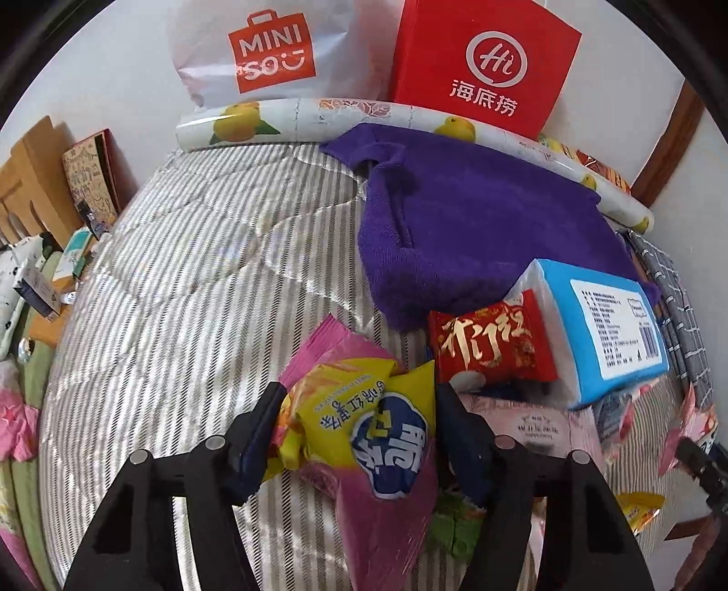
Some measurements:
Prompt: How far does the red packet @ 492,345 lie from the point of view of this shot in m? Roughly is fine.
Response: 0.13

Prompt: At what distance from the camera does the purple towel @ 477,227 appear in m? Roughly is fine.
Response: 0.23

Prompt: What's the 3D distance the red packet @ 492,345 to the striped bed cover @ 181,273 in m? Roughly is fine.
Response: 0.20

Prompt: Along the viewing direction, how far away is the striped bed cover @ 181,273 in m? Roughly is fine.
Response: 0.17

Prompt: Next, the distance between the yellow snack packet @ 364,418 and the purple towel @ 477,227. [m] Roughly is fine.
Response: 0.21

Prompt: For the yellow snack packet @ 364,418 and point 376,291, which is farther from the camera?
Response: point 376,291

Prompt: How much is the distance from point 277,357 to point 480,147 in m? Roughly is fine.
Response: 0.32

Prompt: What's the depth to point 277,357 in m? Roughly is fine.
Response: 0.15

